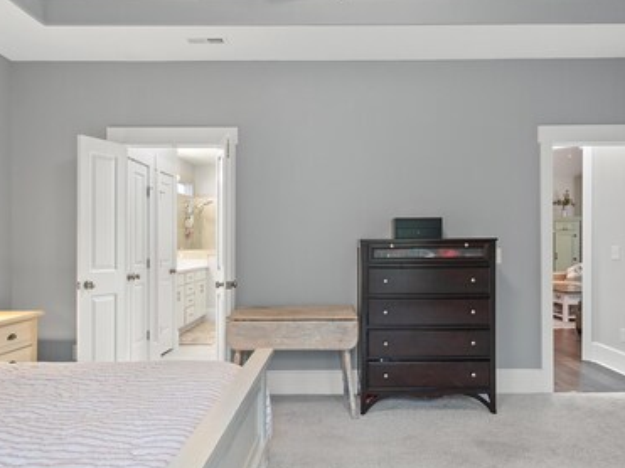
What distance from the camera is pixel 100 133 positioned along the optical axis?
4.18 meters

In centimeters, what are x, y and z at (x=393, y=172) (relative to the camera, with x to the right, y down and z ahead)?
(63, -48, 409)

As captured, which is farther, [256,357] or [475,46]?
[475,46]

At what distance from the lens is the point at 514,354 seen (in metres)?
4.05

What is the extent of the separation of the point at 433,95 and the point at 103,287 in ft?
9.41

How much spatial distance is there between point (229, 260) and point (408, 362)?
149 centimetres

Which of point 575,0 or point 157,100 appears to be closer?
point 575,0

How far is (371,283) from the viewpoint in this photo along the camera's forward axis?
11.8 ft

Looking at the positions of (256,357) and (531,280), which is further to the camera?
(531,280)

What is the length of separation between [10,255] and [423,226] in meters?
3.17

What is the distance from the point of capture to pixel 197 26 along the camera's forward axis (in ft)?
11.4

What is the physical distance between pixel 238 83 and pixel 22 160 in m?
1.79

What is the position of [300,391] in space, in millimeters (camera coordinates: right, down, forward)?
(-86, 1210, 4078)

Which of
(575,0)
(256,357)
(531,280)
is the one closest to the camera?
(256,357)

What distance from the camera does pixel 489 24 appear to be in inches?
134

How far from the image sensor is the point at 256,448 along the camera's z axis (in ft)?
8.33

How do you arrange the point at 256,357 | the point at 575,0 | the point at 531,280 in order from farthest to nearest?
the point at 531,280 → the point at 575,0 → the point at 256,357

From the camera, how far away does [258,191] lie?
413 centimetres

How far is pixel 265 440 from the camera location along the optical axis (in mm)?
2644

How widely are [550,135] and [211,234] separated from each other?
5272 mm

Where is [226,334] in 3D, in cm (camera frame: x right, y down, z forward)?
(-60, 70, 374)

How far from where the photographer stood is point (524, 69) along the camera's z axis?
4.04 m

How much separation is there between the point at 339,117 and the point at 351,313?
1531mm
